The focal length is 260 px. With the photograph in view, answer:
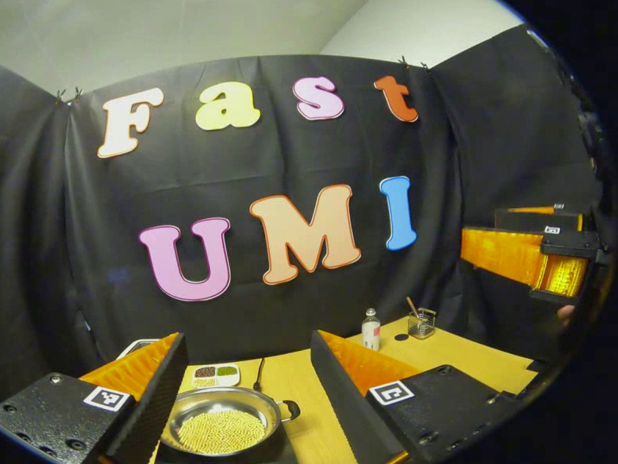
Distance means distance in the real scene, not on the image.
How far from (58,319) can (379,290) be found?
1.147m

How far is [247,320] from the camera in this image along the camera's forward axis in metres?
0.775

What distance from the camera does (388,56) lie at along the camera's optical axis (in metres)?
1.033

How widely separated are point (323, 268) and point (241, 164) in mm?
466

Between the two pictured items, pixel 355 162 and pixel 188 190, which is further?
pixel 355 162

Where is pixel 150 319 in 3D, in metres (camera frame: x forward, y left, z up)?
(0.683, 0.519, -0.358)

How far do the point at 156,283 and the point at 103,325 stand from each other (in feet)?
1.058

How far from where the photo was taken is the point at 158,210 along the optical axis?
2.213ft

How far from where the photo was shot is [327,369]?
0.110 meters

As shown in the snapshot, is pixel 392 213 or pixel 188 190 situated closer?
pixel 188 190

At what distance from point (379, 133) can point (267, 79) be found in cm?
47.7

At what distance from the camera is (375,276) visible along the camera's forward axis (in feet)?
2.935

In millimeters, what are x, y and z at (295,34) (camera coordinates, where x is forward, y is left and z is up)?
(1322, -34, 1646)

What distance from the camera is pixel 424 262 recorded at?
3.089 feet

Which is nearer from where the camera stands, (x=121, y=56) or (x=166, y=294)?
(x=166, y=294)

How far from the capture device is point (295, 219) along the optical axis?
77.6cm

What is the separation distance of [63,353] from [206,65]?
1320 mm

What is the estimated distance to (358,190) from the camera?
84.2 centimetres

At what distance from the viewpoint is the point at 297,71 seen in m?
0.788

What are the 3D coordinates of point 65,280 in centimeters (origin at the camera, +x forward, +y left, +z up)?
(53.2, 80.1, -21.2)

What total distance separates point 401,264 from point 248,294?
58.6 centimetres
